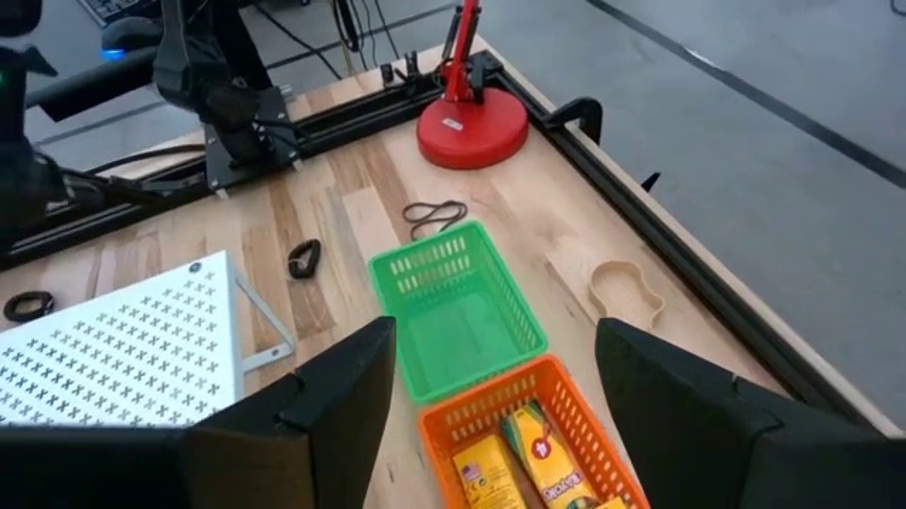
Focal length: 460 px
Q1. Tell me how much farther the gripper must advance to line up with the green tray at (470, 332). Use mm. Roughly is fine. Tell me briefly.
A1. Looks like 283 millimeters.

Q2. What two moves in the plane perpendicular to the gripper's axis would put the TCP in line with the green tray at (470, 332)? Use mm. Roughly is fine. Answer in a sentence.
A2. It's 5 millimeters right and 162 millimeters down in the gripper's frame.

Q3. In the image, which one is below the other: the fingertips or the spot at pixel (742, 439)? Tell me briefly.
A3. The spot at pixel (742, 439) appears below the fingertips in the image.

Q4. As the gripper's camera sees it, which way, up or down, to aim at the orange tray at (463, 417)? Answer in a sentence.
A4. I'd say down.

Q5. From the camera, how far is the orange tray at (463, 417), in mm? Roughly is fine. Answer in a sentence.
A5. The depth is 350 millimeters.

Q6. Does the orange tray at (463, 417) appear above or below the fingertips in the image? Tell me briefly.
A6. In the image, the orange tray at (463, 417) is below the fingertips.

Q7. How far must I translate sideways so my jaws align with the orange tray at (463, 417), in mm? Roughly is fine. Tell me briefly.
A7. For the orange tray at (463, 417): 3 millimeters left.

